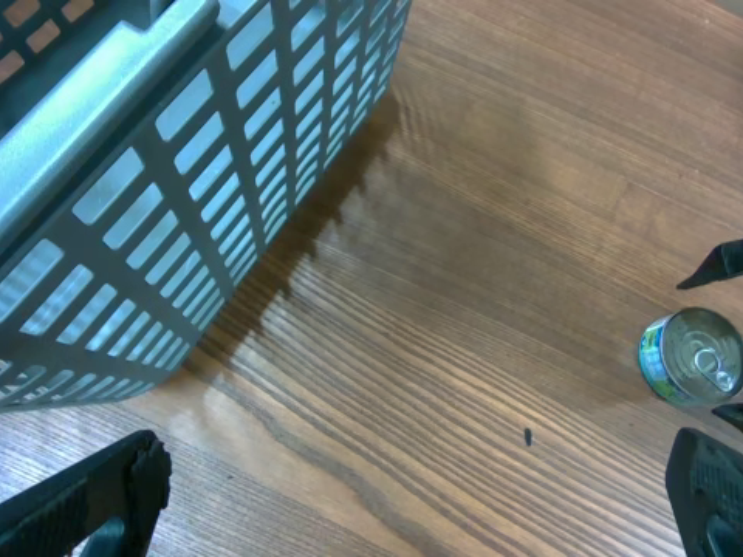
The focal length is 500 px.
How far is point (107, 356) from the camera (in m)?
0.22
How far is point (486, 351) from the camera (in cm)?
39.6
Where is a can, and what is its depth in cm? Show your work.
Pixel: (691, 347)
Edges: (692, 308), (692, 404)
Apparent size = 404 - 308 = 96 px
Real size ~ 7.1 cm
Distance from the camera = focal length * real size / apparent size = 500 * 7.1 / 96 = 37.0 cm
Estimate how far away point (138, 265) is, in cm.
19.6
